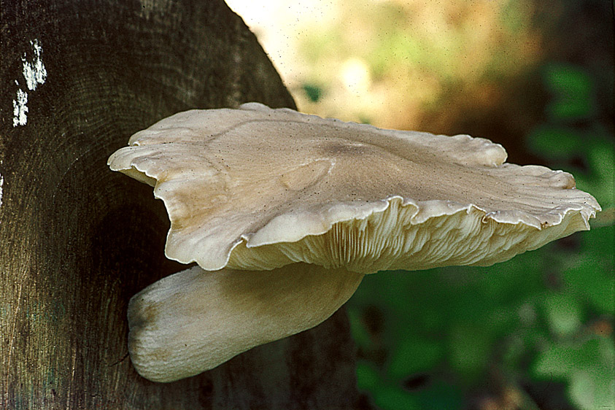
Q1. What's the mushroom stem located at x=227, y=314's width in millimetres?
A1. 24 mm wide.

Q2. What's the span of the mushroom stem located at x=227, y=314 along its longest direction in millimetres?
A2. It's 71 mm long.

